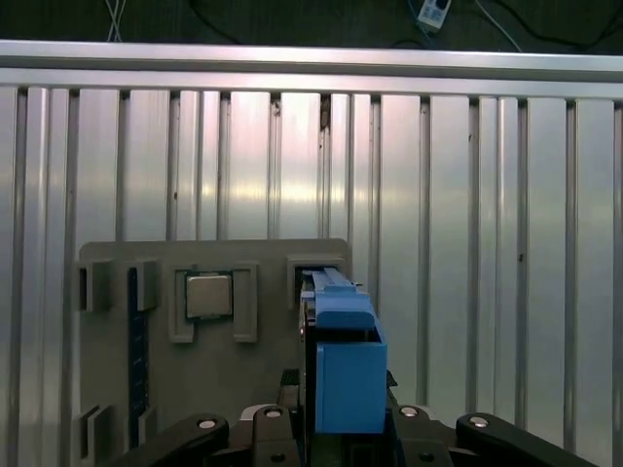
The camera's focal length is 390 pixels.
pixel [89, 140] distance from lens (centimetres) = 30
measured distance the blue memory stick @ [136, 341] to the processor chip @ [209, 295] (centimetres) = 6
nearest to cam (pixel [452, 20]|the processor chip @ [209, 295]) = processor chip @ [209, 295]
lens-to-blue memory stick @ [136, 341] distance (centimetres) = 28
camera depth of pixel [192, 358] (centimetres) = 29
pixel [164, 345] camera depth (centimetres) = 29
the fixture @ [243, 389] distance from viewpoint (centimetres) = 29
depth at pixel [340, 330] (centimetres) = 12
